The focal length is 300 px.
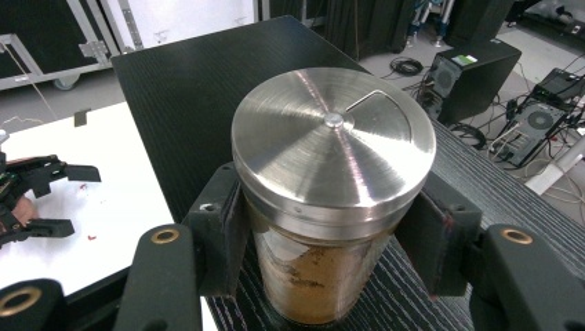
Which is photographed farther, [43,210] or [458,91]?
[458,91]

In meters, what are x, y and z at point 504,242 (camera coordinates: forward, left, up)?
(0.061, -0.044, -0.016)

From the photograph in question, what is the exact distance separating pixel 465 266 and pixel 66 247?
0.462 meters

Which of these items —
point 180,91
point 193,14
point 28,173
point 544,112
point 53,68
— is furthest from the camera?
point 193,14

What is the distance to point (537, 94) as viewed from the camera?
1.198 m

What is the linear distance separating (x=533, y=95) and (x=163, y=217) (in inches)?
57.12

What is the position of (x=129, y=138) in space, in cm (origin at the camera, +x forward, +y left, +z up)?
(53.1, 28.9, 4.9)

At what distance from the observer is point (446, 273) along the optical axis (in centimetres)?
7.3

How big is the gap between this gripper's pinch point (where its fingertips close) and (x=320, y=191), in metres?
0.061

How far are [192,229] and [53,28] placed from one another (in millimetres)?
1891

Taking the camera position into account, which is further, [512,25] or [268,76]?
[512,25]

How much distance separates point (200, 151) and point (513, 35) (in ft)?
9.658

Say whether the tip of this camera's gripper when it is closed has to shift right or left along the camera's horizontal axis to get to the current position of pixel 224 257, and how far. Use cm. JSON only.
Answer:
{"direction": "left", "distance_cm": 2.5}

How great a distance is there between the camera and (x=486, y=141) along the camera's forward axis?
148.5 cm

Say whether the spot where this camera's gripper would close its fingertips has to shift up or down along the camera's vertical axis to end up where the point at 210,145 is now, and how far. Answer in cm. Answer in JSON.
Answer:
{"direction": "up", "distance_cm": 2.3}

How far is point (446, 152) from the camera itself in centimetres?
21.0

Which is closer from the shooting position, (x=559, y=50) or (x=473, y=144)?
(x=473, y=144)

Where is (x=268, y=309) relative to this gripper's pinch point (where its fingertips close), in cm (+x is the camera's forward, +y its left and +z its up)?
(2.6, 2.0, -5.8)

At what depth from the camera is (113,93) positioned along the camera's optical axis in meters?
1.661

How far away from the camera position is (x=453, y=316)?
138 mm

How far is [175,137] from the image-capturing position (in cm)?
21.3

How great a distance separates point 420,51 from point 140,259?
7.897 feet

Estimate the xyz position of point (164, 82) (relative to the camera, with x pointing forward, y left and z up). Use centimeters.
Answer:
(25.9, 11.0, 7.3)

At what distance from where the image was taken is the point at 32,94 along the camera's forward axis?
5.471ft

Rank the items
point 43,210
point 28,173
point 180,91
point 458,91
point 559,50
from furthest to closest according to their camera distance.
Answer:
point 559,50
point 458,91
point 43,210
point 28,173
point 180,91

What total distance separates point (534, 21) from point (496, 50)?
1444 millimetres

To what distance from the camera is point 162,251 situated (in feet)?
0.202
